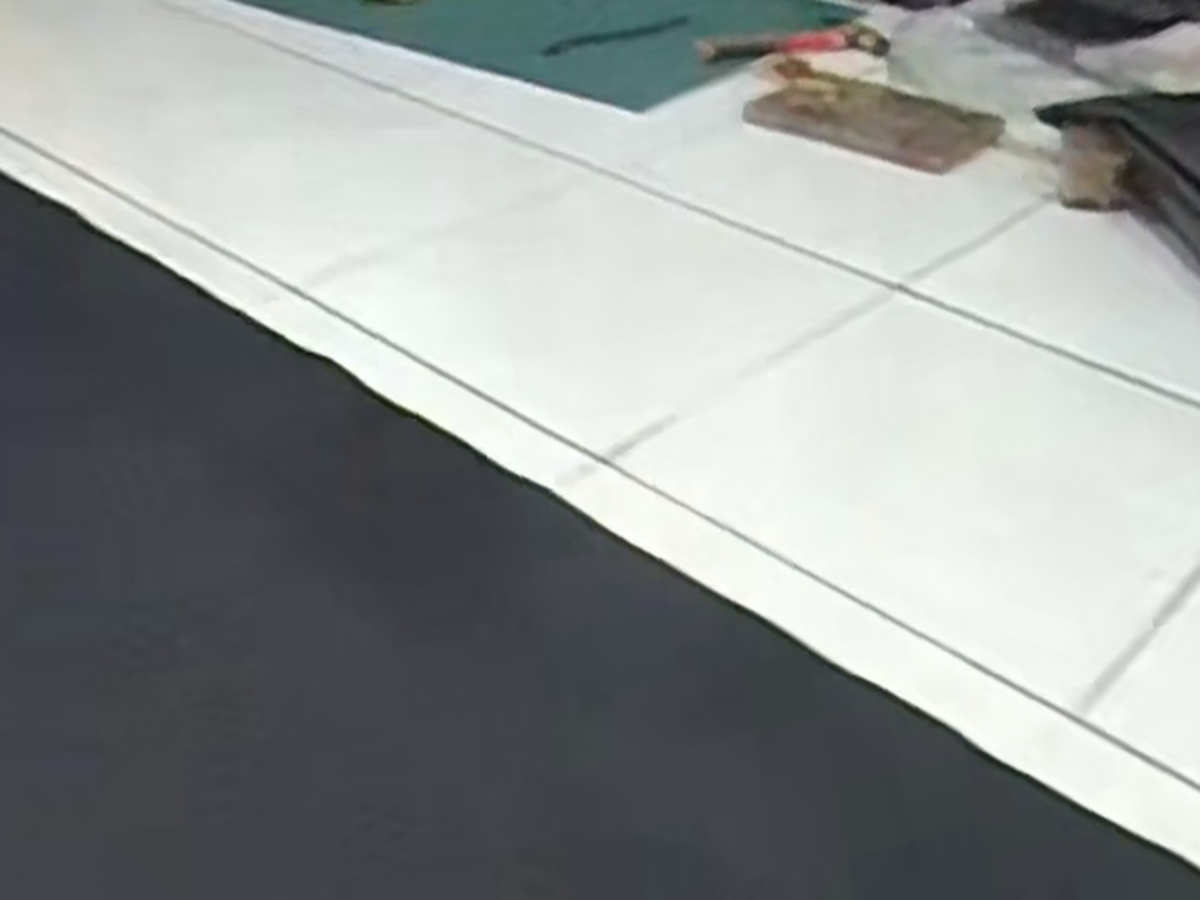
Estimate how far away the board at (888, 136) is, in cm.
159.3
